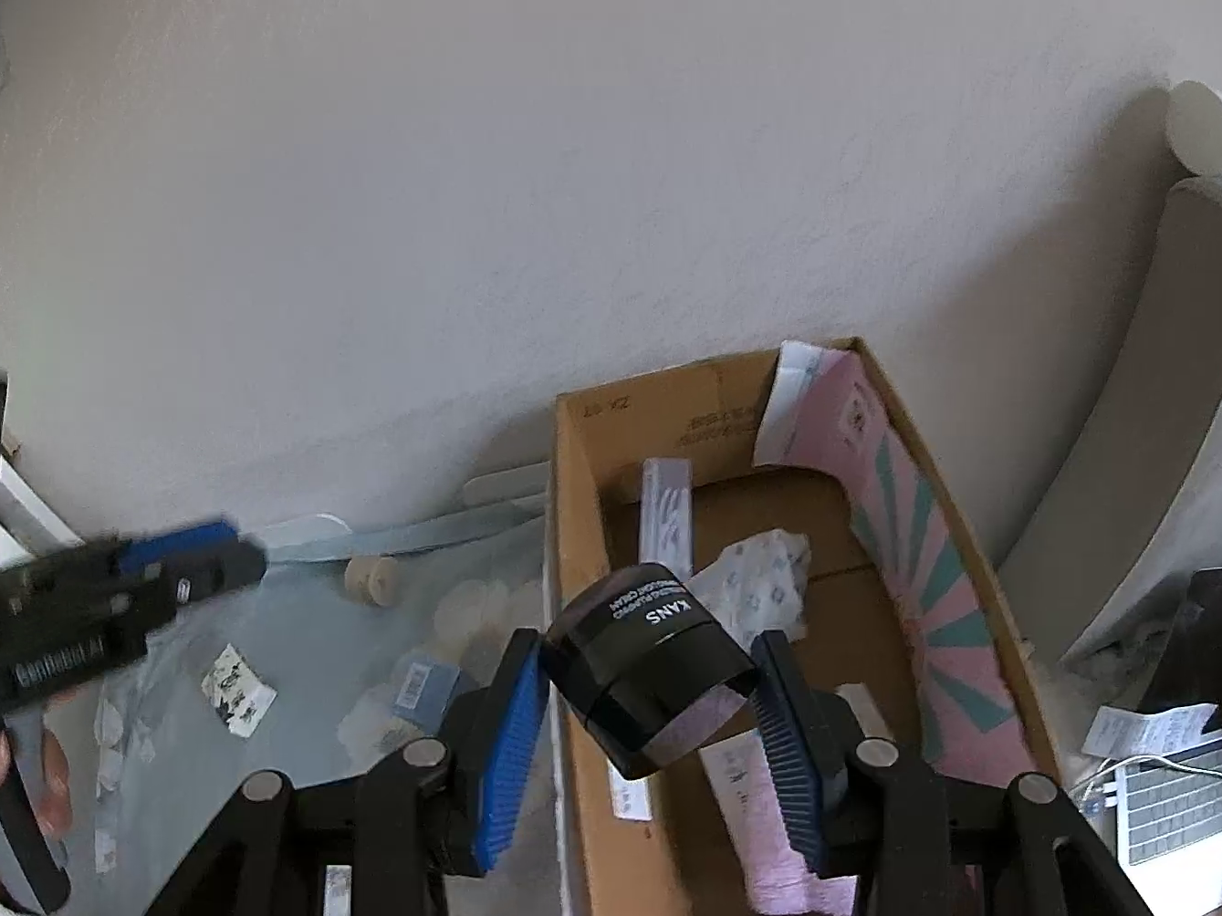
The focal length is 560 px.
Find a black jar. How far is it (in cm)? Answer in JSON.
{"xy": [645, 658], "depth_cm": 9.7}
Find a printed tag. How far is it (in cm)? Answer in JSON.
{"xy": [239, 690], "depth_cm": 29.8}
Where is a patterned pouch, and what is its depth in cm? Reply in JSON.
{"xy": [759, 580], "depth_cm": 26.8}
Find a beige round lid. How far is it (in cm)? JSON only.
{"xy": [376, 580], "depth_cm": 34.9}
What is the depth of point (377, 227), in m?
0.23
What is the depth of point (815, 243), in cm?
25.6
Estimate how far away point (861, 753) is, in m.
0.08
